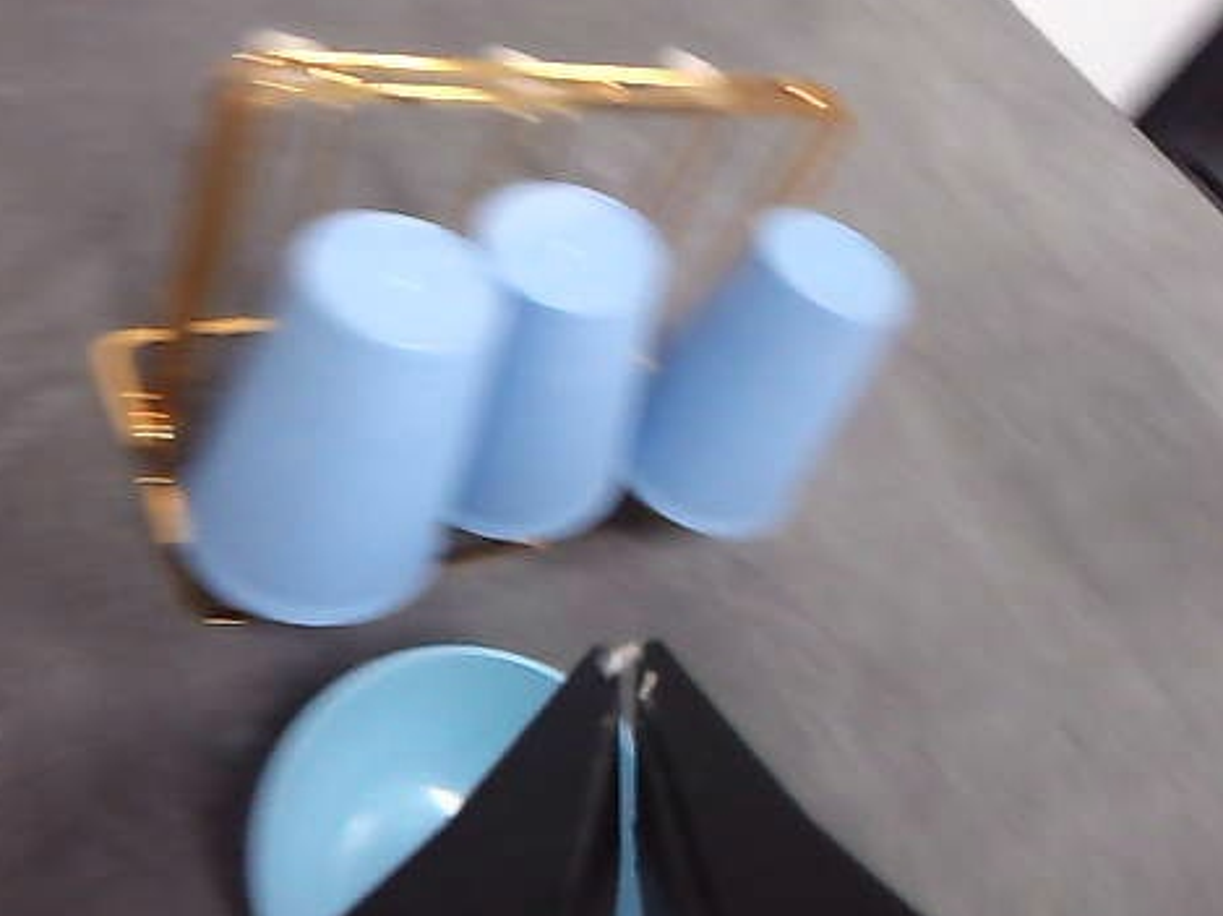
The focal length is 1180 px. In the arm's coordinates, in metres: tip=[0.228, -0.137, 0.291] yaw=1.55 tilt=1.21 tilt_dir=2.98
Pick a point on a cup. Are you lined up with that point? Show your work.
Cup: at (332, 455)
Spot straight below the gripper: below the image
Gap right in the image ≈ -0.032 m
Gap up in the image ≈ 0.157 m
Image right, in the arm's axes = (cos(yaw), sin(yaw)) = (cos(1.55), sin(1.55)) = (0.021, 1.000)
Image up, in the arm's axes = (-sin(yaw), cos(yaw)) = (-1.000, 0.021)
Move = gap right × image right + gap up × image up = -0.032 × (0.021, 1.000) + 0.157 × (-1.000, 0.021) = (-0.158, -0.029) m
Target = tip + move = (0.228, -0.137) + (-0.158, -0.029) = (0.070, -0.166) m
Distance to move = √((-0.158)² + (-0.029)²) = 0.161 m
Lined up (within 0.02 m)? 0.161 ≥ 0.02, so no
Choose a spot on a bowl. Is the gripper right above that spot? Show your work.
Bowl: at (384, 755)
Spot straight below the gripper: below the image
Gap right in the image ≈ 0.007 m
Gap up in the image ≈ 0.123 m
Image right, in the arm's axes = (cos(yaw), sin(yaw)) = (cos(1.55), sin(1.55)) = (0.021, 1.000)
Image up, in the arm's axes = (-sin(yaw), cos(yaw)) = (-1.000, 0.021)
Move = gap right × image right + gap up × image up = 0.007 × (0.021, 1.000) + 0.123 × (-1.000, 0.021) = (-0.123, 0.010) m
Target = tip + move = (0.228, -0.137) + (-0.123, 0.010) = (0.105, -0.127) m
Distance to move = √((-0.123)² + 0.010²) = 0.123 m
Lined up (within 0.02 m)? 0.123 ≥ 0.02, so no
